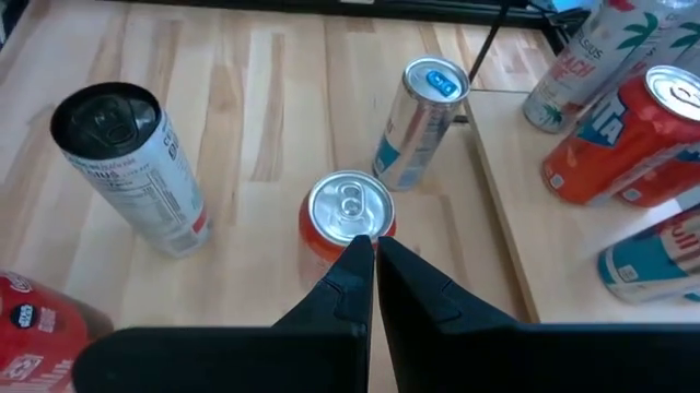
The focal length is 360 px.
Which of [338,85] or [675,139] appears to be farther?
[338,85]

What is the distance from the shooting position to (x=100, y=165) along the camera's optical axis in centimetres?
18.5

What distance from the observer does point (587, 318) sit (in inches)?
11.27

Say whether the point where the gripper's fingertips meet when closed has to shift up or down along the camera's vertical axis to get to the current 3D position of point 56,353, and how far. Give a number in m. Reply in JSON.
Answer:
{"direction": "down", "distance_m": 0.074}

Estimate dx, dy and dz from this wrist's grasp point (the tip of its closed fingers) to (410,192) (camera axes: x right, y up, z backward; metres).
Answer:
(0.056, 0.018, -0.270)

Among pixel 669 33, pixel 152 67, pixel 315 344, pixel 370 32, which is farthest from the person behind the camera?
pixel 370 32

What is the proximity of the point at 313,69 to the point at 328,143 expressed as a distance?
119 millimetres

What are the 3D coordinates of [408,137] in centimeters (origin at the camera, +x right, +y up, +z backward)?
(5.1, 4.7, -30.1)

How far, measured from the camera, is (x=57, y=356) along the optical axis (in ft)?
0.67

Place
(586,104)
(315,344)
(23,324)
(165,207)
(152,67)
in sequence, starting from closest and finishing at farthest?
(315,344) → (23,324) → (165,207) → (586,104) → (152,67)

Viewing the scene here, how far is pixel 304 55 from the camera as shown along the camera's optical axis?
0.46 m

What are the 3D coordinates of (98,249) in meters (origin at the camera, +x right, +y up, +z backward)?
(-0.218, -0.050, -0.308)

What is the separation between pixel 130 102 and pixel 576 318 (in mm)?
357

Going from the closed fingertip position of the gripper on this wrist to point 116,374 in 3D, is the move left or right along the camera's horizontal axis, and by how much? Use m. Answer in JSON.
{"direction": "left", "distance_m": 0.035}

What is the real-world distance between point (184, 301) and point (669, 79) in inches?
16.31

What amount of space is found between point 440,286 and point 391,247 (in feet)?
0.08

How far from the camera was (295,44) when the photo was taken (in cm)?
47.2

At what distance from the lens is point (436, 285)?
7.2cm

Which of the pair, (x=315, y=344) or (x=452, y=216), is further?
(x=452, y=216)

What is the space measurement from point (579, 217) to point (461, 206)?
4.28 inches

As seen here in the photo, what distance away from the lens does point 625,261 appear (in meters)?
0.28

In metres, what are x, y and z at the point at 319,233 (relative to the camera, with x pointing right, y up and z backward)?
(-0.017, -0.024, -0.212)

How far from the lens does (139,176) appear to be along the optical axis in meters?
0.20

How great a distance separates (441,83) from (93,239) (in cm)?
32.5

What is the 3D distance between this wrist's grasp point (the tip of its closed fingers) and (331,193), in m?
0.12

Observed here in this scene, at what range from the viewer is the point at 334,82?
0.45m
